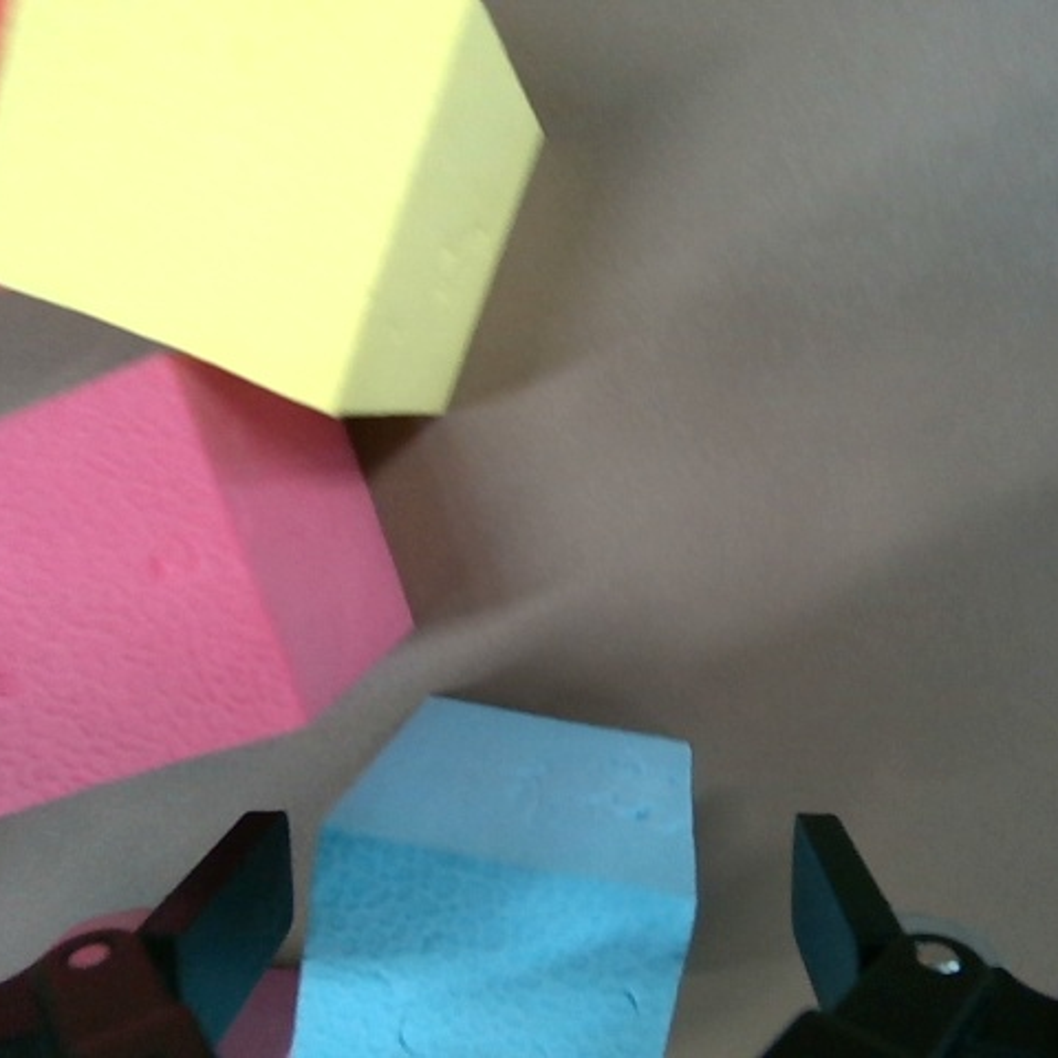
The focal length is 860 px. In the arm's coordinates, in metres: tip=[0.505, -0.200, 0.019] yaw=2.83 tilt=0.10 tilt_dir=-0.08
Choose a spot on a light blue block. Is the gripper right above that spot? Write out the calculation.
Light blue block: at (545, 803)
Where the gripper would land: (541, 861)
Gap right in the picture: about 0.004 m
Gap up in the picture: about 0.018 m
Picture right, in the arm's axes = (cos(yaw), sin(yaw)) = (cos(2.83), sin(2.83)) = (-0.952, 0.307)
Picture up, in the arm's axes = (-sin(yaw), cos(yaw)) = (-0.307, -0.952)
Move = gap right * picture right + gap up * picture up = 0.004 * (-0.952, 0.307) + 0.018 * (-0.307, -0.952) = (-0.009, -0.016) m
New position = tip + move = (0.505, -0.200) + (-0.009, -0.016) = (0.496, -0.216) m
Length of the move = sqrt((-0.009)^2 + (-0.016)^2) = 0.018 m
Lined up (within 0.02 m)? 0.018 < 0.02, so yes
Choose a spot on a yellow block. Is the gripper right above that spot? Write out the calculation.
Yellow block: at (239, 188)
Where the gripper would land: (541, 861)
Gap right in the picture: about -0.032 m
Gap up in the picture: about 0.116 m
Picture right, in the arm's axes = (cos(yaw), sin(yaw)) = (cos(2.83), sin(2.83)) = (-0.952, 0.307)
Picture up, in the arm's axes = (-sin(yaw), cos(yaw)) = (-0.307, -0.952)
Move = gap right * picture right + gap up * picture up = -0.032 * (-0.952, 0.307) + 0.116 * (-0.307, -0.952) = (-0.005, -0.120) m
New position = tip + move = (0.505, -0.200) + (-0.005, -0.120) = (0.500, -0.320) m
Length of the move = sqrt((-0.005)^2 + (-0.120)^2) = 0.120 m
Lined up (within 0.02 m)? 0.120 >= 0.02, so no
